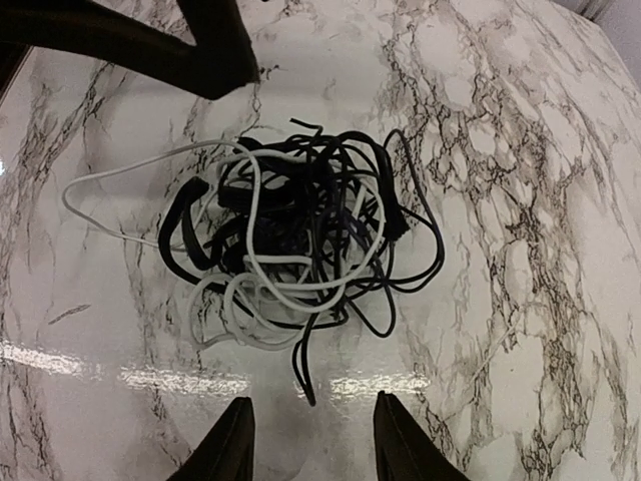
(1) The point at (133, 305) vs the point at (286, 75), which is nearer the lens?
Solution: point at (133, 305)
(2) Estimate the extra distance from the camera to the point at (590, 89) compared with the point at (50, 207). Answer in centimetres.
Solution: 9.9
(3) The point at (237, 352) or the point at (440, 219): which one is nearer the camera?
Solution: point at (237, 352)
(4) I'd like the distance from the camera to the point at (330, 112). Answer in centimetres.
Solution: 20.0
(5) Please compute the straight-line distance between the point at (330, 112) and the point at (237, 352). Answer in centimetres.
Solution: 14.5
